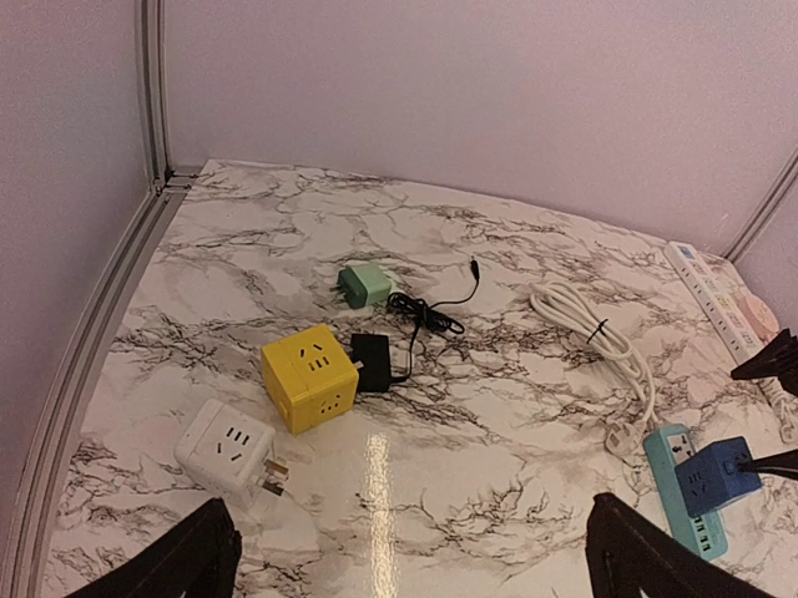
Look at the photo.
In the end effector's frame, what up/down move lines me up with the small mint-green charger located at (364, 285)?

down: 7.2 centimeters

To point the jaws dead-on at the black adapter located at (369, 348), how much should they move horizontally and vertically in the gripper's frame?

left: 3.6 centimeters / down: 10.6 centimeters

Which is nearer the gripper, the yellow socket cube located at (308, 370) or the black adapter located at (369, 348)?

the yellow socket cube

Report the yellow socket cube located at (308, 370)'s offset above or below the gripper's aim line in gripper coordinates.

down: 8.7 centimeters

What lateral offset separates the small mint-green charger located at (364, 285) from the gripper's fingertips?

left: 4.5 centimeters

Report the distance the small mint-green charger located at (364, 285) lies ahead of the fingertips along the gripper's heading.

approximately 33.8 centimeters

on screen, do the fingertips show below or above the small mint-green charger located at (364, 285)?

below

